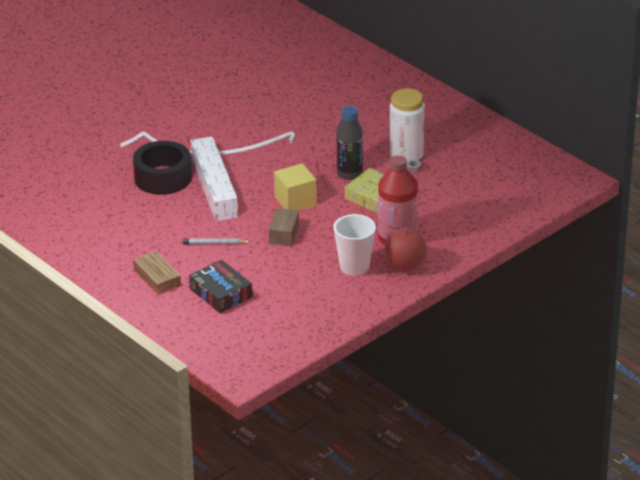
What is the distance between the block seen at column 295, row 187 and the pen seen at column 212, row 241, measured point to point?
0.6 feet
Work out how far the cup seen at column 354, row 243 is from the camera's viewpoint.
13.5 feet
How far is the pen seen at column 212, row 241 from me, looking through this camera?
13.9 feet
